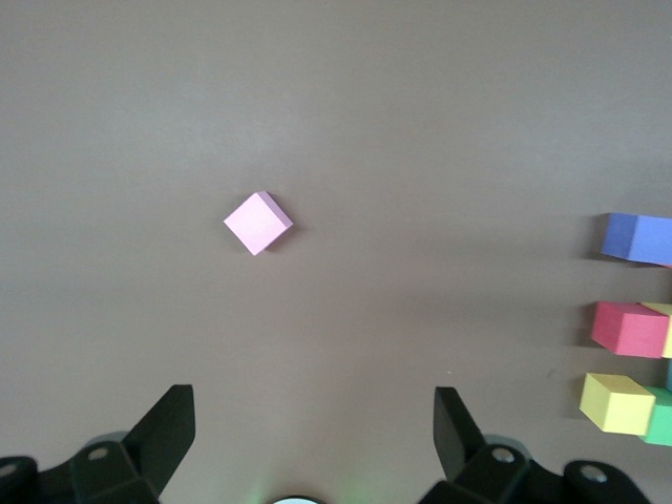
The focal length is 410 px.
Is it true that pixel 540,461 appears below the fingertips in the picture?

yes

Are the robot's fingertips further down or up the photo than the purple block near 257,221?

down

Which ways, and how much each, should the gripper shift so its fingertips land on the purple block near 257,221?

99 millimetres to the left, 76 millimetres up, 385 millimetres forward

